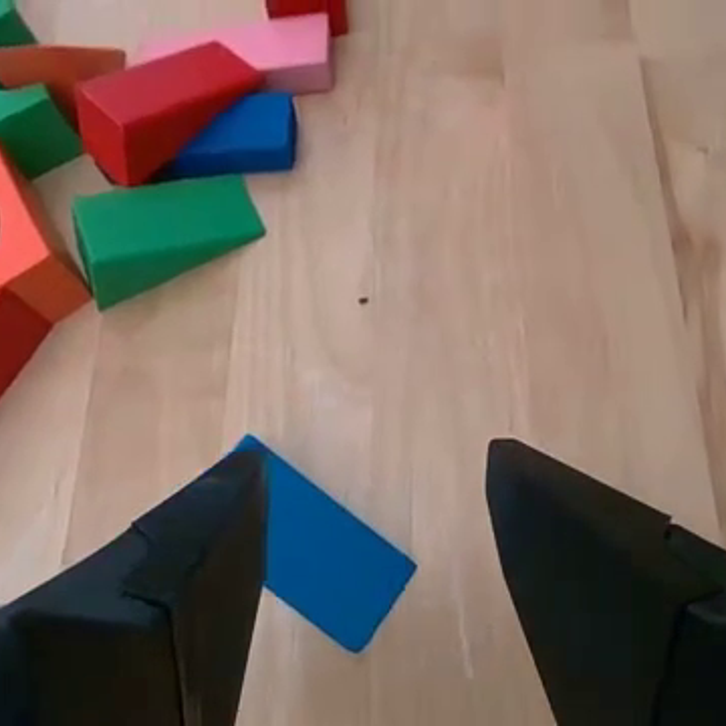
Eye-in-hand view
**Question:** After the green block at (154, 230) and the blue block at (337, 573) trade places, the green block at (154, 230) ends up on which side of where it started in the image, left or right? Format: JSON
**Answer:** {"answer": "right"}

**Question:** If the box drawn around the blue block at (337, 573) is expanded until it covers the green block at (154, 230) too, which vertical edge of the box stays where it was, the right or left one? Format: JSON
**Answer:** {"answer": "right"}

**Question:** For a person standing where the camera is and facing the same way, which hand, left or right, is nearer to the red block at (150, 103)? Format: JSON
**Answer:** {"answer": "left"}

**Question:** Which image half, left or right, should the arm drop a lid in so it is on the other side from the red block at (150, 103)? Format: JSON
**Answer:** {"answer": "right"}

